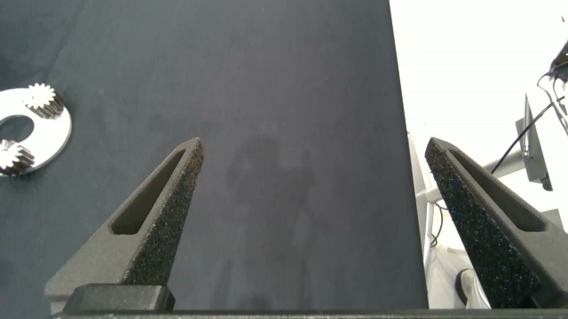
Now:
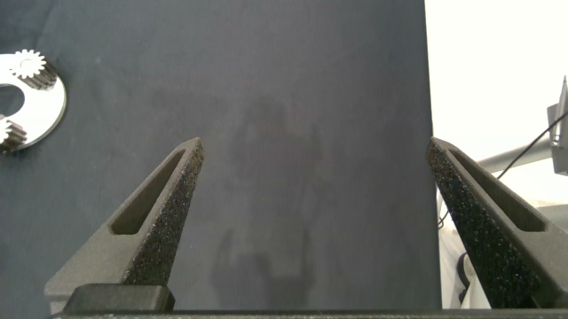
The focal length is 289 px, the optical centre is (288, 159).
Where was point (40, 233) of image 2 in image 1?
[43, 250]
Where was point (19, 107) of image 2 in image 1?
[28, 134]
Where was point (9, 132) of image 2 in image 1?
[19, 156]
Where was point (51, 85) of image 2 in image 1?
[59, 114]
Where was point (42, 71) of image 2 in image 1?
[51, 102]
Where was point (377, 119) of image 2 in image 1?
[357, 135]
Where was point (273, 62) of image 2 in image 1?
[260, 88]
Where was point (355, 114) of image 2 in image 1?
[336, 132]
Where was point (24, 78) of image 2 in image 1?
[35, 108]
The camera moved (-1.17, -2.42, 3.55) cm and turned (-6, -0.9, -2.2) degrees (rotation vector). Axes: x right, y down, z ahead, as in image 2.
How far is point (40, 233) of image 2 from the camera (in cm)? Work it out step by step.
Same point in image 1: (43, 250)
Lens distortion: small
Corrected for the turn = (43, 250) rotated by (6, 0.9, 2.2) degrees = (54, 208)
Shift in y = 208 - 233 = -25 px
Pixels from centre = 208 - 159 = 49 px
Depth = (focal length * move down - pixels from centre * move ahead) / shift = (289 * (-2.42) - 49 * 3.55) / (-25) = (-699.38 - 173.95) / (-25) = -873.33 / (-25) = 34.9 cm
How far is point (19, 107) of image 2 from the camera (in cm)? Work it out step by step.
Same point in image 1: (28, 134)
Lens distortion: small
Corrected for the turn = (28, 134) rotated by (6, 0.9, 2.2) degrees = (34, 94)
Shift in x = 34 - 19 = 15 px
Pixels from centre = 34 - 288 = -254 px
Depth = (focal length * move right - pixels from centre * move ahead) / shift = (289 * (-1.17) - (-254) * 3.55) / 15 = (-338.13 - (-901.7)) / 15 = 563.57 / 15 = 37.6 cm
